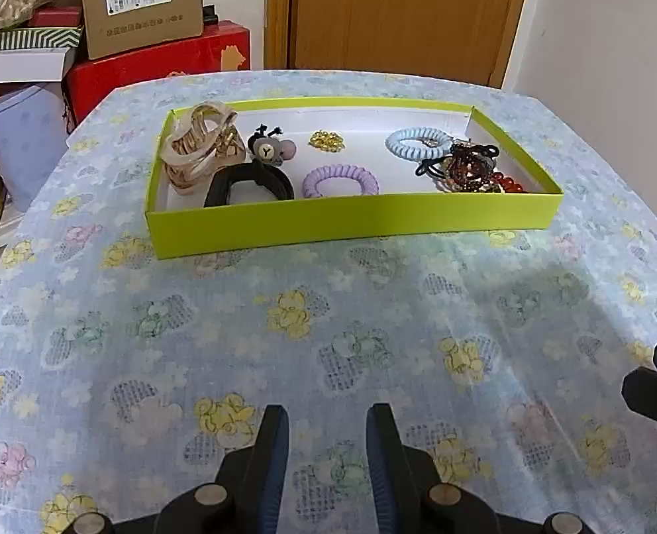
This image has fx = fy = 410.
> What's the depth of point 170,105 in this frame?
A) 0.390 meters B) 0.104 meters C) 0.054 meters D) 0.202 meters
A
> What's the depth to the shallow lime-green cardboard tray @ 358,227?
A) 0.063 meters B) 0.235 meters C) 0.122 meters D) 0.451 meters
B
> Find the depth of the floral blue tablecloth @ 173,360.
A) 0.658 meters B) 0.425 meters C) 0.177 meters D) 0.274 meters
C
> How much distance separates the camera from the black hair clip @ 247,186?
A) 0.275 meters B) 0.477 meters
A
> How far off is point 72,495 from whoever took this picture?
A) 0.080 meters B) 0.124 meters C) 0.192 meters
B
